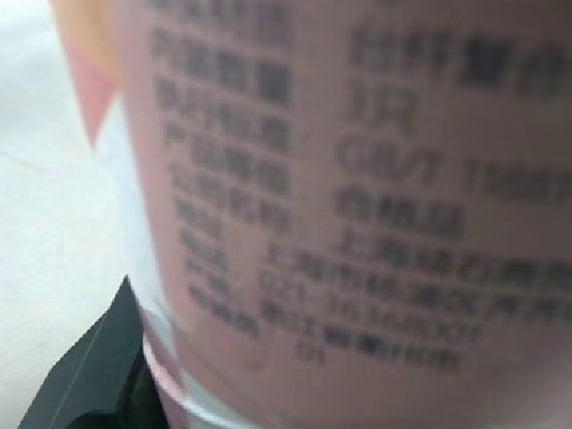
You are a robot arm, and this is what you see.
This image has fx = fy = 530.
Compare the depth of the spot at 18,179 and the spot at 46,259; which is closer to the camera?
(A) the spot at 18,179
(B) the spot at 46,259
(B) the spot at 46,259
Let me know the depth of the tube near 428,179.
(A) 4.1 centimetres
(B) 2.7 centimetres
(A) 4.1 centimetres
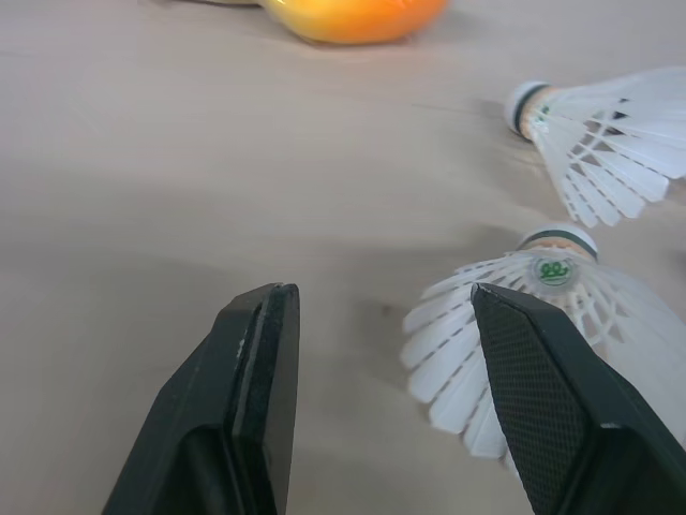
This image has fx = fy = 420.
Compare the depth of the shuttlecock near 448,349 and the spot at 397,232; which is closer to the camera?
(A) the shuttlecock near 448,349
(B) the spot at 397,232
(A) the shuttlecock near 448,349
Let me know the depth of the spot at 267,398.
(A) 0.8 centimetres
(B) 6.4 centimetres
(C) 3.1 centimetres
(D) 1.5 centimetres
(B) 6.4 centimetres
